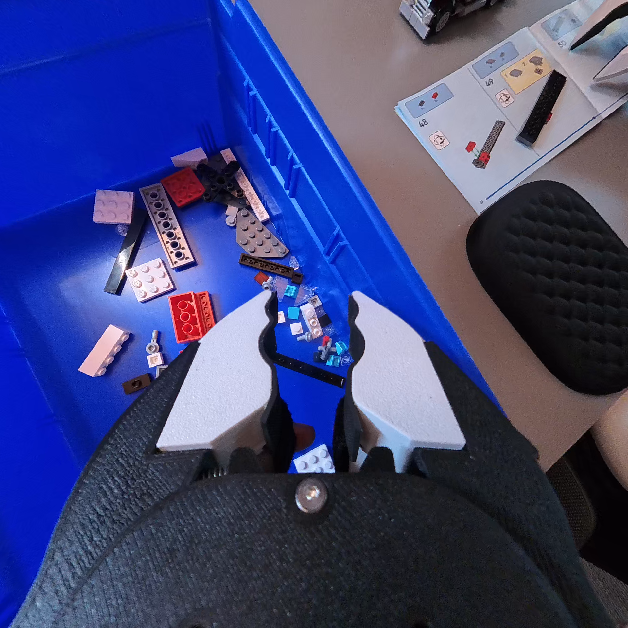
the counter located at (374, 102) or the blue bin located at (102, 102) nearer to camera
Looks like the blue bin.
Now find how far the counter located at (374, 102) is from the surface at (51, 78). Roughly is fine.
Estimated: 23 centimetres.
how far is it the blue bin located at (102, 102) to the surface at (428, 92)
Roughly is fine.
Just about 27 centimetres.
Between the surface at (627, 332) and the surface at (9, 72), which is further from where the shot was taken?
The surface at (627, 332), it's more distant.
